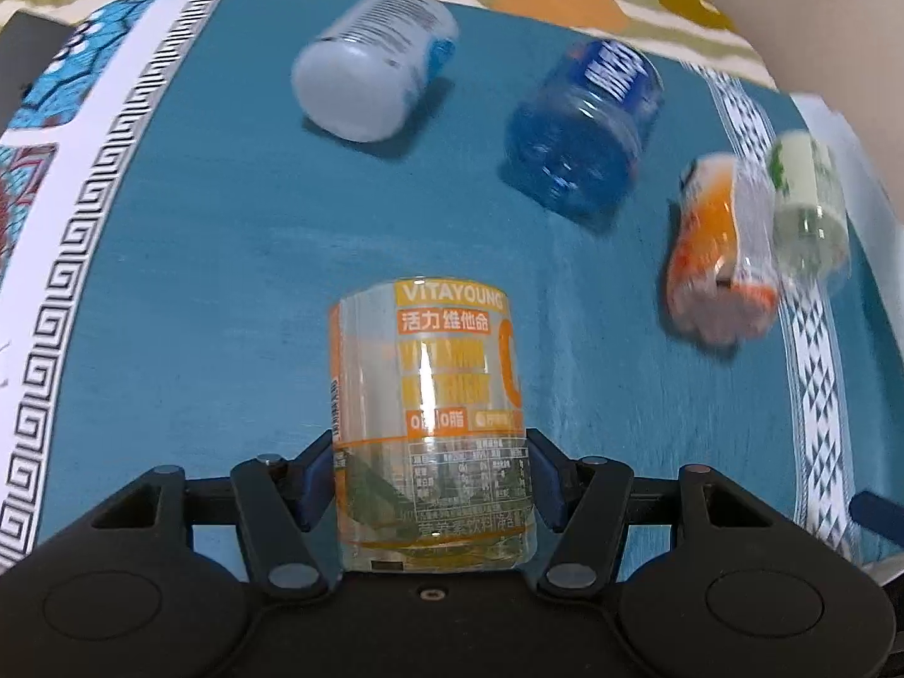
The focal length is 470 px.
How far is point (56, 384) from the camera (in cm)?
16.4
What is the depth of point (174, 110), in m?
0.218
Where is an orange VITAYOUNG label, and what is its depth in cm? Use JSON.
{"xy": [412, 321], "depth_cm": 11.2}
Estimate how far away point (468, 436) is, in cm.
10.8
